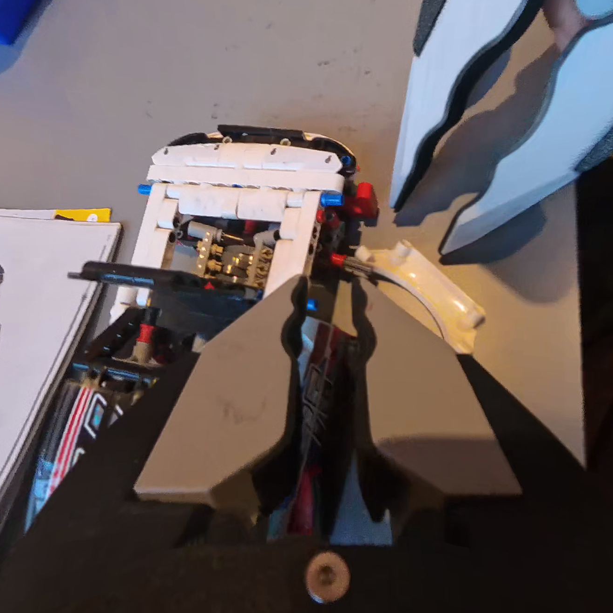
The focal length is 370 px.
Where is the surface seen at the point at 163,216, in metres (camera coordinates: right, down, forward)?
(-0.068, -0.044, 0.190)

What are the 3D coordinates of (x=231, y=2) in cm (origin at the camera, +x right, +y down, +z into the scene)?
(-5.1, -21.7, 27.8)

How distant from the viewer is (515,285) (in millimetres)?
171

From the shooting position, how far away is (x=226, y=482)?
0.066m

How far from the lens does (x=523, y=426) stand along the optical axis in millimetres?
72

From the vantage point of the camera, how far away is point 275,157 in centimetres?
17.8

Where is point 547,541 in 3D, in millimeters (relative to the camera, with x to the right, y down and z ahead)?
(37, 36, 54)

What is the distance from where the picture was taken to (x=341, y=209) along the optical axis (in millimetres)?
203

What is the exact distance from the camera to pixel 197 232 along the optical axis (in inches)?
7.58

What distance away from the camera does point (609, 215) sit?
0.817 feet

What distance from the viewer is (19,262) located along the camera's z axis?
0.937 feet

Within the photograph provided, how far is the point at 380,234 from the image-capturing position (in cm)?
20.0
